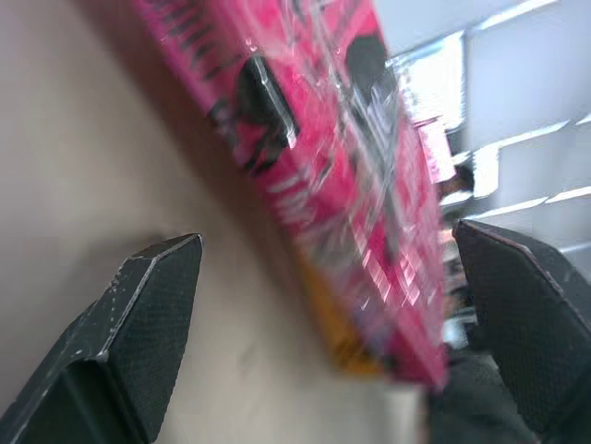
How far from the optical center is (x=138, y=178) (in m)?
0.095

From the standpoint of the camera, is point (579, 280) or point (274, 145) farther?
point (274, 145)

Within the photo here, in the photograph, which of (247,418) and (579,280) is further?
(247,418)

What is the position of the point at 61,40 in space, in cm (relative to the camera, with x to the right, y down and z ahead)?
(-5.5, -4.3, 8.4)

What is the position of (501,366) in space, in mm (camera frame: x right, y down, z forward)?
(45, 31, 79)

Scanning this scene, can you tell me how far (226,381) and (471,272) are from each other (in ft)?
0.245

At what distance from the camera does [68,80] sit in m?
0.084

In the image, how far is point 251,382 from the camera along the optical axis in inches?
4.65

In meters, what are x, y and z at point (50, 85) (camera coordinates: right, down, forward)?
(-0.055, -0.031, 0.081)

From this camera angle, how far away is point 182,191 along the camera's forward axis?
10.6 cm

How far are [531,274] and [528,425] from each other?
30 millimetres

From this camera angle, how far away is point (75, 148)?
0.083 m

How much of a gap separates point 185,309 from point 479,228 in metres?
0.075

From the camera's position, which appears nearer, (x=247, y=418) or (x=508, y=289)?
(x=508, y=289)

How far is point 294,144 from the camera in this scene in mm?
88

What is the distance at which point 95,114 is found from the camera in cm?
8.8

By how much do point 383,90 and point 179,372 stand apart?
154 mm

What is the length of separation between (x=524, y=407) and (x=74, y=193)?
105 mm

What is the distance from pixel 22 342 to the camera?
68 millimetres

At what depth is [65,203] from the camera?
0.080m
